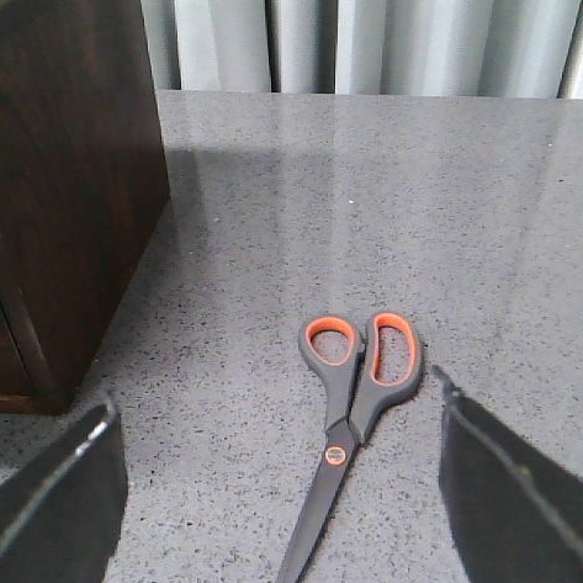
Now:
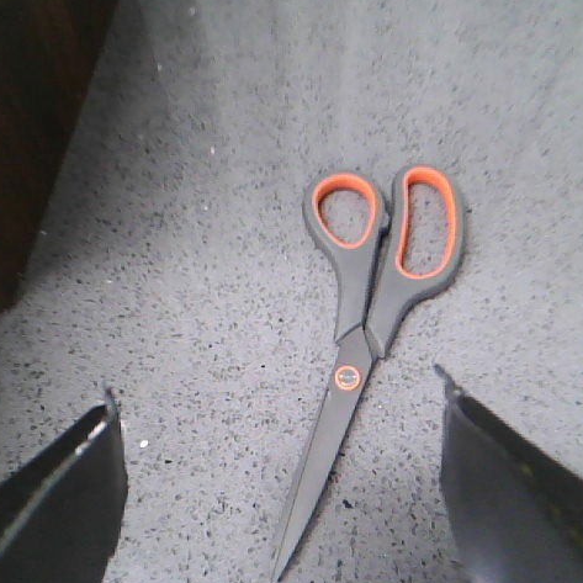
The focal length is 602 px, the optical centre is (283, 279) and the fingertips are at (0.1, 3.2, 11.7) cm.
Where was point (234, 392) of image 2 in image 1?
[244, 472]
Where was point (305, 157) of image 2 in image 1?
[299, 309]
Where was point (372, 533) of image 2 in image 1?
[359, 576]
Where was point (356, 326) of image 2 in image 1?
[341, 419]
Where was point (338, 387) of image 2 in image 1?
[328, 462]
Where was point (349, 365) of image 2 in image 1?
[336, 446]
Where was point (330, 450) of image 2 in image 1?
[323, 510]
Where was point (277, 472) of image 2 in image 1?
[280, 531]
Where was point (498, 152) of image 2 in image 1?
[445, 307]
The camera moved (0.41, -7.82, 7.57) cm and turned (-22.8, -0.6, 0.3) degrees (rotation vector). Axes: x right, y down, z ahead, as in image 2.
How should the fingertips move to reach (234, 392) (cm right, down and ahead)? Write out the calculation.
Match in image 1: (244, 472)
Lens distortion: small
With the camera's turn undone = (244, 472) rotated by (22.8, 0.6, -0.3) degrees = (252, 226)
Shift in y = 226 - 392 = -166 px
Pixels from centre = 226 - 279 = -53 px
Depth = (focal length · move down - pixels from centre · move ahead) / shift = (602 · (-7.82) - (-53) · 7.57) / (-166) = (-4707.64 - (-401.21)) / (-166) = -4306.43 / (-166) = 25.9 cm
Right of the camera = (x - centre x) · depth / focal length = (234 - 283) · 25.9 / 602 = -2.1 cm
Down from the camera = (y - centre y) · depth / focal length = (392 - 279) · 25.9 / 602 = 4.9 cm
Offset = (right, down, depth) - fingertips = (-2.1, 4.9, 25.9) - (0.1, 3.2, 11.7) = (-2.2, 1.7, 14.2) cm
Between the fingers? no
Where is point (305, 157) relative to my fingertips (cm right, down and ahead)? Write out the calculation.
Match in image 1: (299, 309)
Lens distortion: small
With the camera's turn undone = (299, 309) rotated by (22.8, 0.6, -0.3) degrees = (306, 60)
Shift in y = 60 - 157 = -97 px
Pixels from centre = 60 - 279 = -219 px
Depth = (focal length · move down - pixels from centre · move ahead) / shift = (602 · (-7.82) - (-219) · 7.57) / (-97) = (-4707.64 - (-1657.83)) / (-97) = -3049.81 / (-97) = 31.4 cm
Right of the camera = (x - centre x) · depth / focal length = (305 - 283) · 31.4 / 602 = 1.1 cm
Down from the camera = (y - centre y) · depth / focal length = (157 - 279) · 31.4 / 602 = -6.4 cm
Offset = (right, down, depth) - fingertips = (1.1, -6.4, 31.4) - (0.1, 3.2, 11.7) = (1.0, -9.6, 19.7) cm
Between the fingers? no
